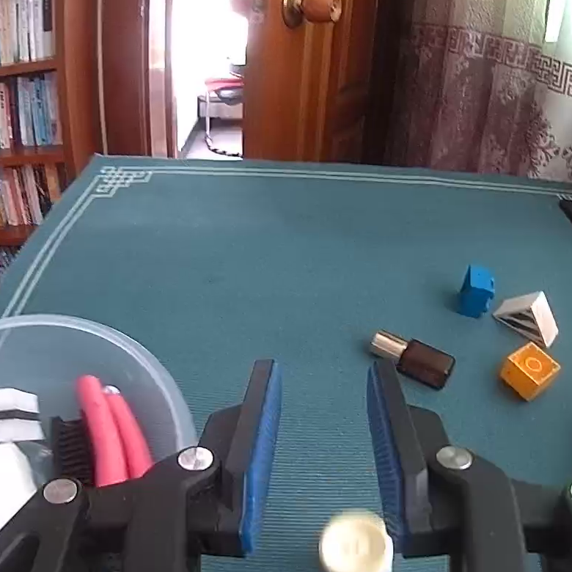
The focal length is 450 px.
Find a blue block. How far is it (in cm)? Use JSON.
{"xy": [475, 298], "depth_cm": 35.1}
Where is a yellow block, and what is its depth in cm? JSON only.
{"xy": [528, 370], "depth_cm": 29.0}
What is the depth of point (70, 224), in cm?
42.7
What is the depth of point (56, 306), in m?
0.325
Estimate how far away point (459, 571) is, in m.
0.056
